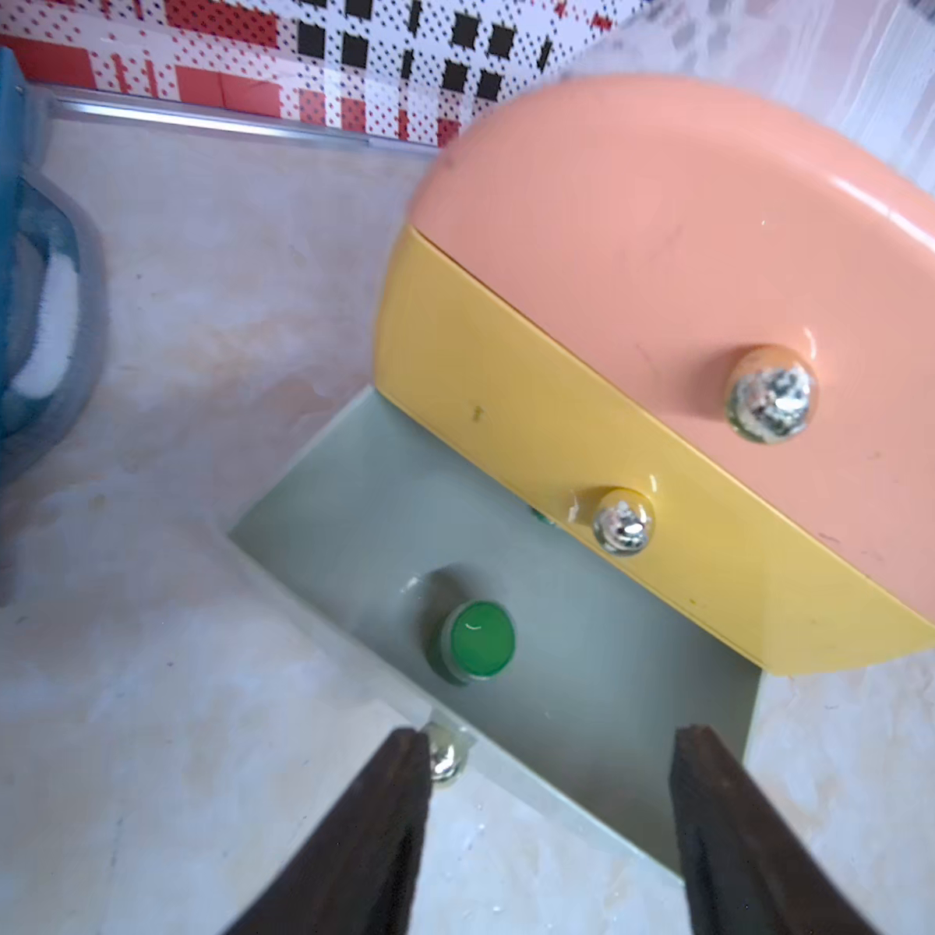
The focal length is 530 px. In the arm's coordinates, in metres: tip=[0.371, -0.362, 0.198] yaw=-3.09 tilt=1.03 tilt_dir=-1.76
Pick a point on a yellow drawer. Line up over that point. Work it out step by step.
Yellow drawer: pixel (518, 388)
Where the gripper would land: (393, 772)
Gap right in the image: about 0.003 m
Gap up in the image: about 0.100 m
Image right, in the arm's axes = (cos(yaw), sin(yaw)) = (cos(-3.09), sin(-3.09)) = (-0.999, -0.052)
Image up, in the arm's axes = (-sin(yaw), cos(yaw)) = (0.052, -0.999)
Move = gap right * image right + gap up * image up = 0.003 * (-0.999, -0.052) + 0.100 * (0.052, -0.999) = (0.002, -0.100) m
Target = tip + move = (0.371, -0.362) + (0.002, -0.100) = (0.373, -0.462) m
Distance to move = sqrt(0.002^2 + (-0.100)^2) = 0.100 m
Lined up before the move (within 0.02 m)? 0.100 >= 0.02, so no
